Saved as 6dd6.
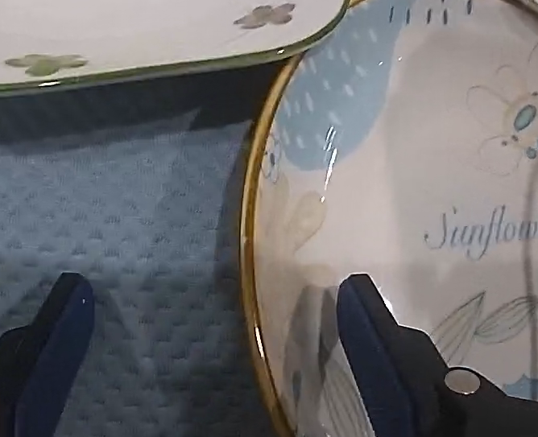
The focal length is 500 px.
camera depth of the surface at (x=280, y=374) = 4 inches
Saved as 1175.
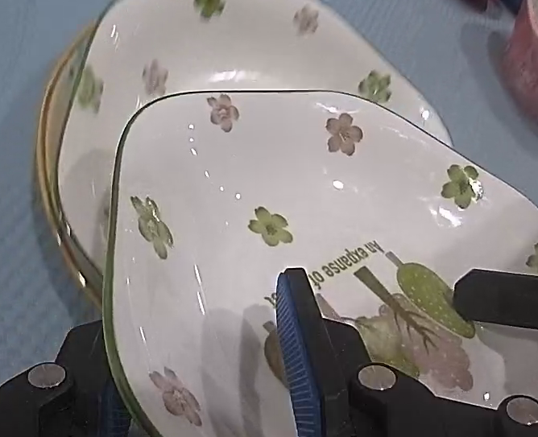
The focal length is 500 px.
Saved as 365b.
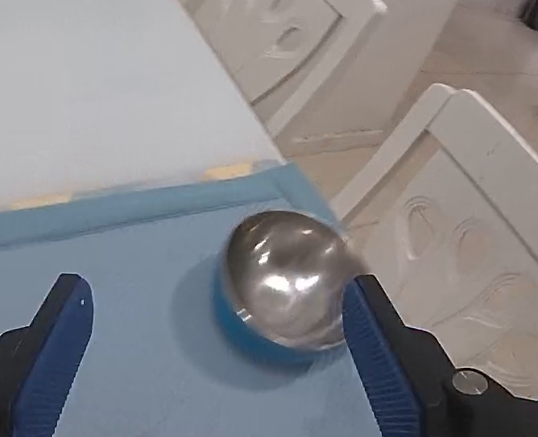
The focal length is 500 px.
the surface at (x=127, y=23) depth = 24 inches
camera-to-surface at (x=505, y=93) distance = 110 inches
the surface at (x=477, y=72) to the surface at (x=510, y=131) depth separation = 95 inches
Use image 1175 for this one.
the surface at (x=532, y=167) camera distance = 14 inches
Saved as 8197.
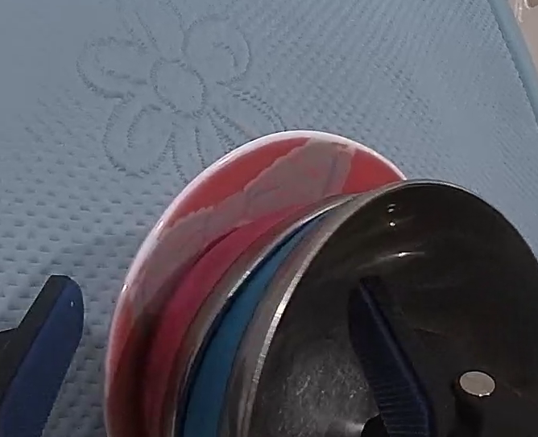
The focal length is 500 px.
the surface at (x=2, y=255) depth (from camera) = 6 inches
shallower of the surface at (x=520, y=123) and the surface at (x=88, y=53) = the surface at (x=88, y=53)
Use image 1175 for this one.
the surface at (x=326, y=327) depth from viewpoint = 4 inches
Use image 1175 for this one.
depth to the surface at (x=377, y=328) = 6 inches
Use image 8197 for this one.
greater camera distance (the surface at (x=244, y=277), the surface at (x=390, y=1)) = the surface at (x=390, y=1)
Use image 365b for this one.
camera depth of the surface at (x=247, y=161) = 20 inches
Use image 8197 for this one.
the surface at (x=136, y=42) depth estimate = 8 inches
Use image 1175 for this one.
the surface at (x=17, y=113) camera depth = 7 inches
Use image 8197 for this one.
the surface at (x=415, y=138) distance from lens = 10 inches
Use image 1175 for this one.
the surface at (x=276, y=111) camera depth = 7 inches
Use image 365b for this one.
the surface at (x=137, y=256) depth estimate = 15 inches
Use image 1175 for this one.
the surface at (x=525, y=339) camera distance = 7 inches
